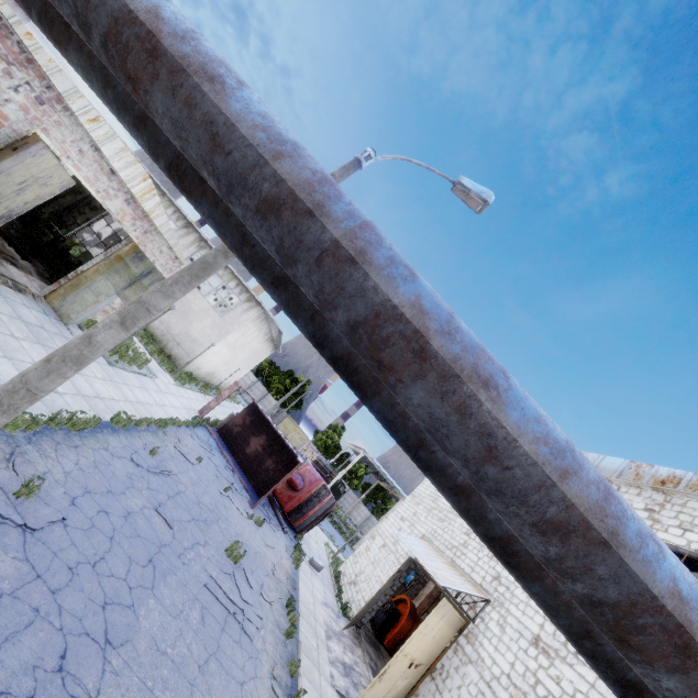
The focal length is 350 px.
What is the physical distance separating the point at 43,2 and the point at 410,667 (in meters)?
15.1

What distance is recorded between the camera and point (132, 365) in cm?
1665

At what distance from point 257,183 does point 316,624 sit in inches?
634

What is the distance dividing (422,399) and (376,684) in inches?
466

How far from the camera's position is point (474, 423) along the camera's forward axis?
1773 mm

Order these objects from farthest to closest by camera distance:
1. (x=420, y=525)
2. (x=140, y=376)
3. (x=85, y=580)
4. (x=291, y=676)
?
(x=420, y=525) → (x=140, y=376) → (x=291, y=676) → (x=85, y=580)

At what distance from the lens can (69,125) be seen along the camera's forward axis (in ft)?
30.4

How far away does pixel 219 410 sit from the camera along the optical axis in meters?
29.5

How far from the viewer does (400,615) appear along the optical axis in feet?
61.6

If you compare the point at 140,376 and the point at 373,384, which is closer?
the point at 373,384

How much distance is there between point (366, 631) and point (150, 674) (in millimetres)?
14803

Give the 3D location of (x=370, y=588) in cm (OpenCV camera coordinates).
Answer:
(112, 1204, 1771)

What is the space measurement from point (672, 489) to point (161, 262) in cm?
2073

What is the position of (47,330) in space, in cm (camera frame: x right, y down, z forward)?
(-1009, -63, 1178)

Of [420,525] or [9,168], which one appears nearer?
[9,168]

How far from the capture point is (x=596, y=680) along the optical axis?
784cm

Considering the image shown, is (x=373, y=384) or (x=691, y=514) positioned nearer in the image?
(x=373, y=384)

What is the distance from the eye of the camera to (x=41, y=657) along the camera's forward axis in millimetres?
4477

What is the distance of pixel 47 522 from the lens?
6.00m

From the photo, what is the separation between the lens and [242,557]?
428 inches

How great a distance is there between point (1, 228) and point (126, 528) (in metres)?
15.2

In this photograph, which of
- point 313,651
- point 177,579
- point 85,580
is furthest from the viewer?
point 313,651

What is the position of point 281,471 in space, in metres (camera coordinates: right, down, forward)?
(-3.76, 6.86, 19.82)
